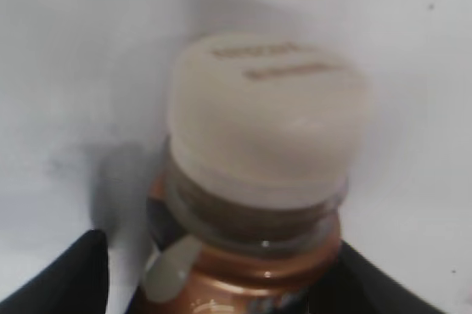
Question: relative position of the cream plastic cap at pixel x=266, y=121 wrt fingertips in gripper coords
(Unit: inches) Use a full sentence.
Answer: The three-part move needed to put the fingertips on the cream plastic cap at pixel x=266, y=121 is 0.5 inches to the right, 1.9 inches up and 0.7 inches back.

